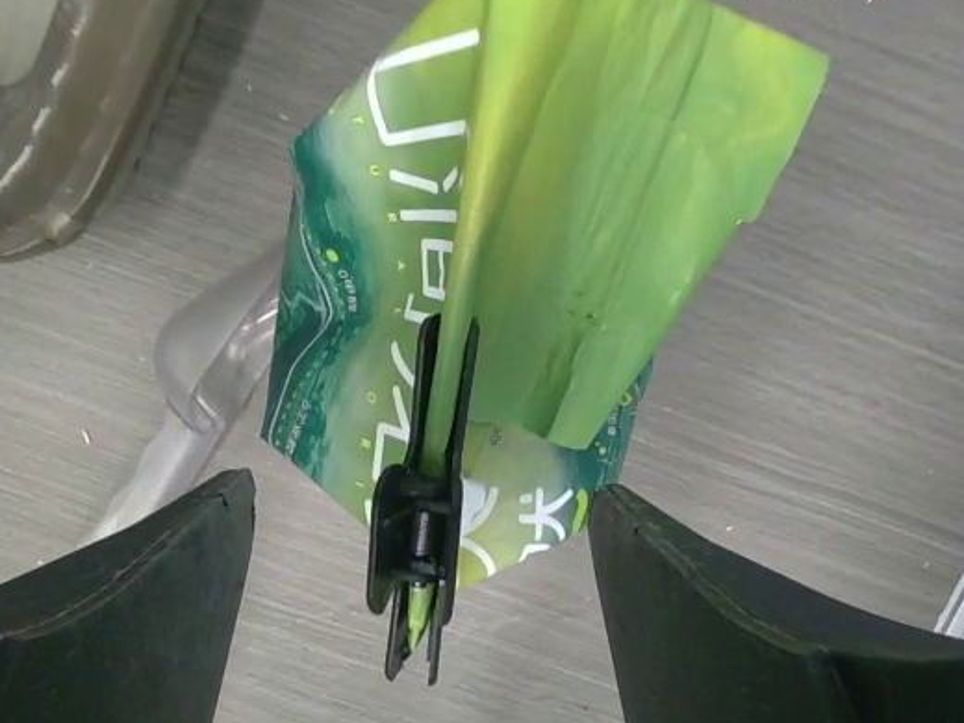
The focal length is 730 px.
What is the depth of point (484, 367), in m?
0.202
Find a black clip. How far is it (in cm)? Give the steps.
Pixel: (416, 505)
Edge pixels: (375, 495), (460, 502)
Span in pixels = √((460 − 375)² + (502 − 495)²) = 85 px
True span ≈ 2.1 cm
Depth = focal length × true span / span in pixels = 730 × 2.1 / 85 = 18.0 cm
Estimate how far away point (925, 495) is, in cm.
37.7
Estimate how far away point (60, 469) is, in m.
0.384
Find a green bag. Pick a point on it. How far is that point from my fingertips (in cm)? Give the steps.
Where the fingertips would meet: pixel (419, 489), depth ≈ 14.9 cm
Green bag: pixel (538, 171), depth ≈ 18.1 cm
Forward = object depth − fingertip depth = 18.1 − 14.9 = 3.2 cm
Right of the fingertips ≈ 2.9 cm
Down from the fingertips ≈ -7.5 cm
Distance = √(forward² + right² + down²) = √(3.2² + 2.9² + (-7.5)²) = 8.7 cm
